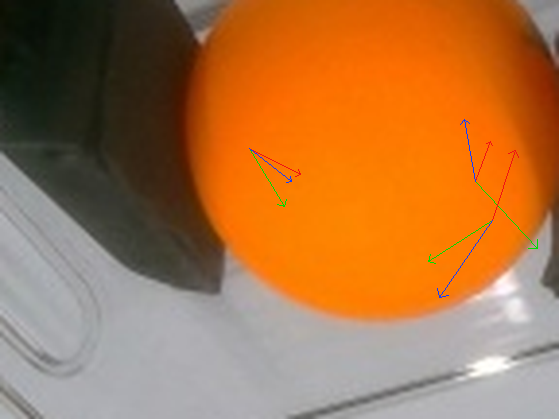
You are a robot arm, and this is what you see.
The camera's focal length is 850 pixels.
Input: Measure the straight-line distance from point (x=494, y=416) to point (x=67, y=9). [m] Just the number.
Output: 0.256
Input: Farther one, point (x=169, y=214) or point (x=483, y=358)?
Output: point (x=483, y=358)
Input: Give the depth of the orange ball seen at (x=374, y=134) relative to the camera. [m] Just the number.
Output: 0.076
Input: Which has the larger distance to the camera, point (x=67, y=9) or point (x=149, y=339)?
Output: point (x=149, y=339)
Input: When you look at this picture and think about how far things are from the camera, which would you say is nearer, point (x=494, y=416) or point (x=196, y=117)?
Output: point (x=196, y=117)
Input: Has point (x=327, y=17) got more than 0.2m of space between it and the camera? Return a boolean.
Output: False
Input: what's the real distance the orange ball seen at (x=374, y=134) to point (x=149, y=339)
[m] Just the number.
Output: 0.194
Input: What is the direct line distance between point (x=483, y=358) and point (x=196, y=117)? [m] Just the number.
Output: 0.120
